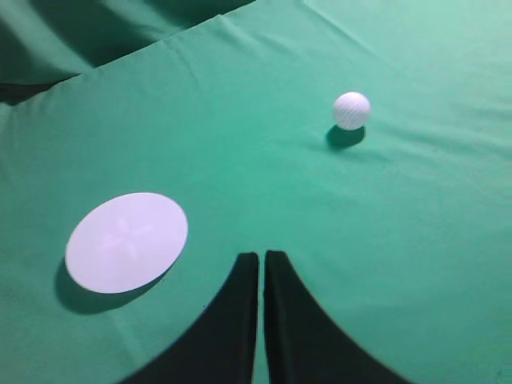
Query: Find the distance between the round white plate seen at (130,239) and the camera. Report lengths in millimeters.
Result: 394 mm.
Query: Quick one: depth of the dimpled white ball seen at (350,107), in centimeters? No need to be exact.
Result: 41 cm.
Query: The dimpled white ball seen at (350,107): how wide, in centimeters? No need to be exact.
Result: 4 cm.
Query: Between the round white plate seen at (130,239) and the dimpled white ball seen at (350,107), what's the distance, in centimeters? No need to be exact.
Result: 26 cm.
